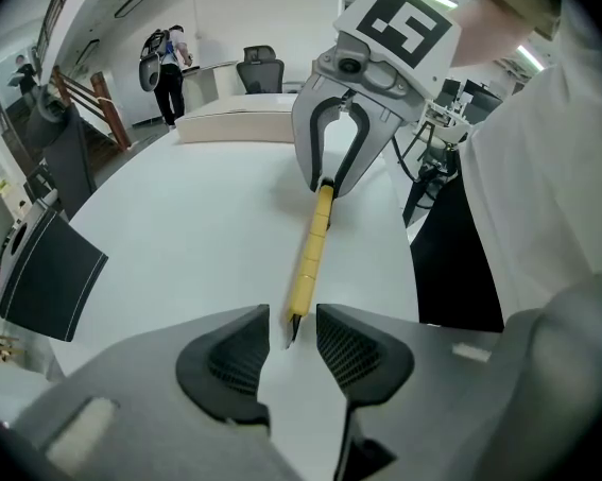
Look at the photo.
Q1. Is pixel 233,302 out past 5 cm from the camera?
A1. Yep.

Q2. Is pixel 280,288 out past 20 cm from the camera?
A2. Nope.

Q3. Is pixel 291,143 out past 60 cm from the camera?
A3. Nope.

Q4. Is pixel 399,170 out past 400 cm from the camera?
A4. Nope.

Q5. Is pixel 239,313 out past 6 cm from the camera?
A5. Yep.

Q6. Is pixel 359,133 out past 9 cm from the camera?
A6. Yep.

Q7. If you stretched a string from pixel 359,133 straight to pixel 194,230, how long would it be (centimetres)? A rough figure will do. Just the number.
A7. 20

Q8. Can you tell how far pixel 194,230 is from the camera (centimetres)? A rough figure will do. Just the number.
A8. 15

